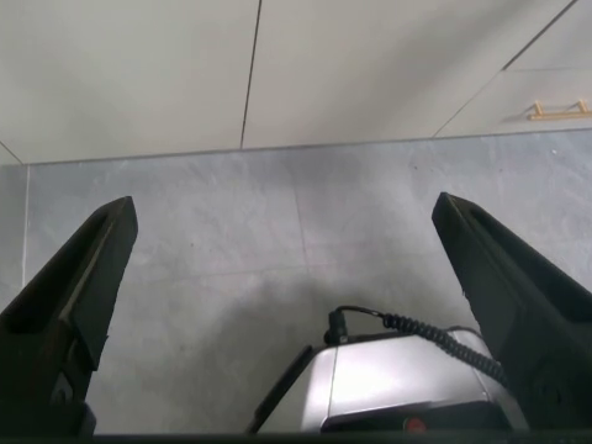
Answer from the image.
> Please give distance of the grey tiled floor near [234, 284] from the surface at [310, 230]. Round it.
Approximately 0.20 m.
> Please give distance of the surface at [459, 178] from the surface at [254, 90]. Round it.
Approximately 0.59 m.
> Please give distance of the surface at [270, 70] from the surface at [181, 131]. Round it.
Approximately 0.20 m.
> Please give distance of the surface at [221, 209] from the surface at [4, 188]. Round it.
Approximately 0.40 m.
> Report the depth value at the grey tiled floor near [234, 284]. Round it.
Maybe 0.80 m.
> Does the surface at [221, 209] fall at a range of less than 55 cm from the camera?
no
